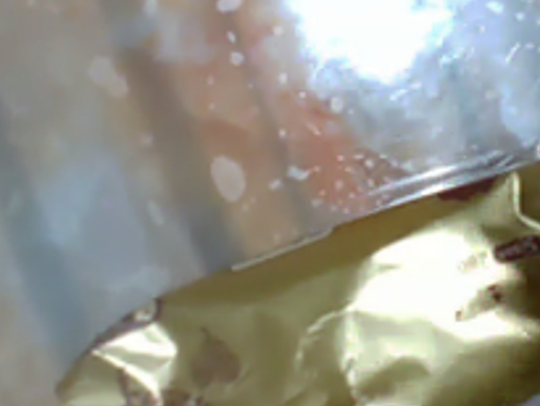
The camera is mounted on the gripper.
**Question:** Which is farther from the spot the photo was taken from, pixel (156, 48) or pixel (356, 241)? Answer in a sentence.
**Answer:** Of pixel (156, 48) and pixel (356, 241), the one with the larger depth is pixel (156, 48).

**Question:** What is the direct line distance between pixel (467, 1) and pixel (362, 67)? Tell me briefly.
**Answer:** Straight-line distance, pixel (467, 1) to pixel (362, 67): 2.9 cm.

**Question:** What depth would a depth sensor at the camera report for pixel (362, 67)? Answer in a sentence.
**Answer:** The distance between the lens and pixel (362, 67) is 28.6 cm.

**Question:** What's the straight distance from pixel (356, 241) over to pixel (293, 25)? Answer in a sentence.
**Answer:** Measured point to point, pixel (356, 241) and pixel (293, 25) are 6.9 cm apart.

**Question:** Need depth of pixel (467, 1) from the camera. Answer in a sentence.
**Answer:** Relative to the camera, pixel (467, 1) sits at a depth of 28.1 cm.

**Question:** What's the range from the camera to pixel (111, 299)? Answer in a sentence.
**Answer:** Looking through the camera, pixel (111, 299) is about 30.0 cm away.

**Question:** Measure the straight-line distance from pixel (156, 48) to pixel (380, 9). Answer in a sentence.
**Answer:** The distance from pixel (156, 48) to pixel (380, 9) is 5.5 cm.

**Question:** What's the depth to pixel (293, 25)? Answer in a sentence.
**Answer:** As far as I can tell, pixel (293, 25) is 28.7 cm from the camera.

